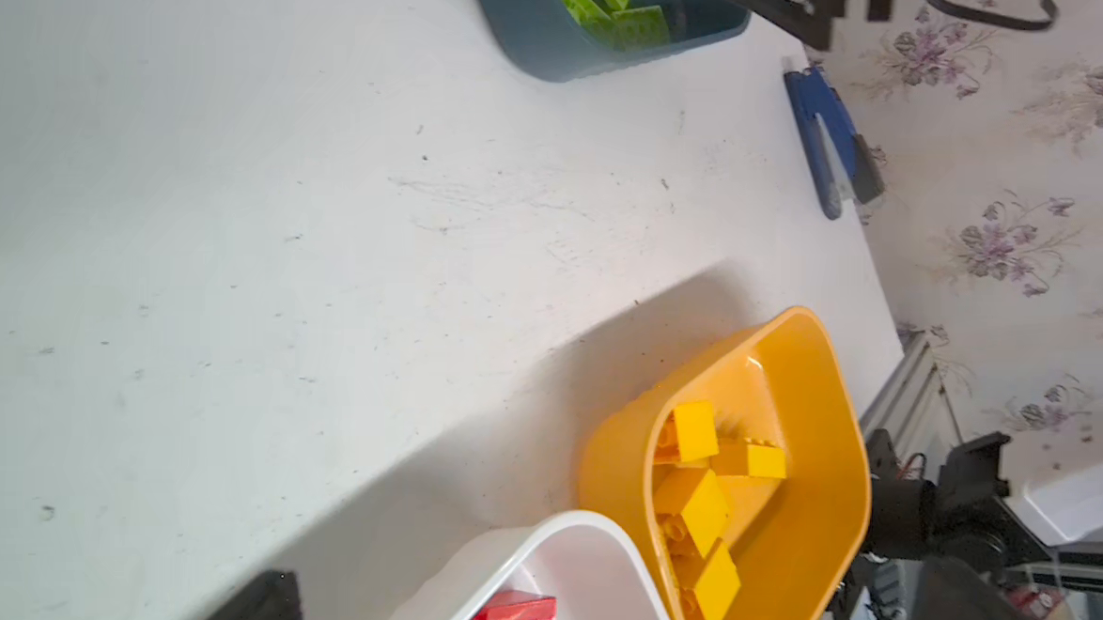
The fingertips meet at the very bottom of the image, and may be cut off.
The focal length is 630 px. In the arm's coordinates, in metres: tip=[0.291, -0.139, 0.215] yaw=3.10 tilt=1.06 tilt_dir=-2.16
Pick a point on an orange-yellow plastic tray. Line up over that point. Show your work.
Orange-yellow plastic tray: at (767, 375)
Where the gripper would land: (220, 548)
Error right in the picture ≈ 0.365 m
Error up in the picture ≈ 0.103 m
Picture right, in the arm's axes = (cos(yaw), sin(yaw)) = (cos(3.10), sin(3.10)) = (-0.999, 0.042)
Picture up, in the arm's axes = (-sin(yaw), cos(yaw)) = (-0.042, -0.999)
Move = error right × picture right + error up × picture up = 0.365 × (-0.999, 0.042) + 0.103 × (-0.042, -0.999) = (-0.369, -0.088) m
Target = tip + move = (0.291, -0.139) + (-0.369, -0.088) = (-0.078, -0.227) m
Length of the move = √((-0.369)² + (-0.088)²) = 0.379 m
Lined up before the move (within 0.02 m)? 0.379 ≥ 0.02, so no
